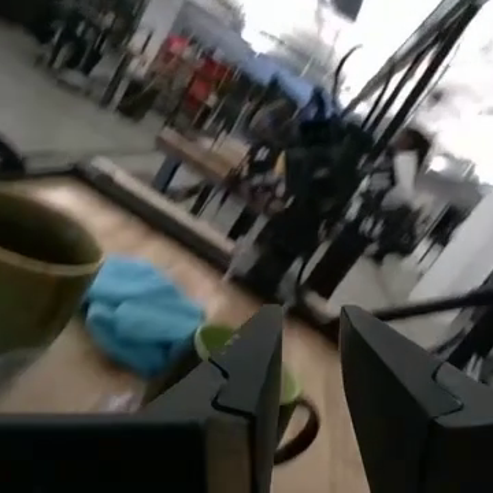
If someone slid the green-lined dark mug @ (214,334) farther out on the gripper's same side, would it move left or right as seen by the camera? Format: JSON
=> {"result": "left"}
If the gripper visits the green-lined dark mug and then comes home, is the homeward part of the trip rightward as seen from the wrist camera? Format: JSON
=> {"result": "yes"}
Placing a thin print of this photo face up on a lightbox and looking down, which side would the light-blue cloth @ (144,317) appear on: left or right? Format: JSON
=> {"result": "left"}
